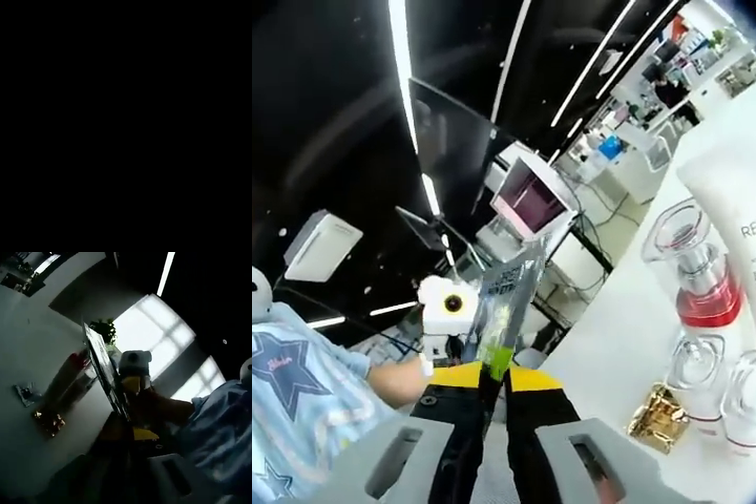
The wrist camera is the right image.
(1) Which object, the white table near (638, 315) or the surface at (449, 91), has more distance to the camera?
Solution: the surface at (449, 91)
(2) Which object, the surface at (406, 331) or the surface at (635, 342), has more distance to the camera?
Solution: the surface at (406, 331)
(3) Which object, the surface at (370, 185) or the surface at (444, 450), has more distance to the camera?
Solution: the surface at (370, 185)
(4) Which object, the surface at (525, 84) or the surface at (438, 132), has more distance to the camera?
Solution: the surface at (525, 84)
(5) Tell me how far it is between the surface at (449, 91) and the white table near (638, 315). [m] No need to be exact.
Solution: 2.9 metres
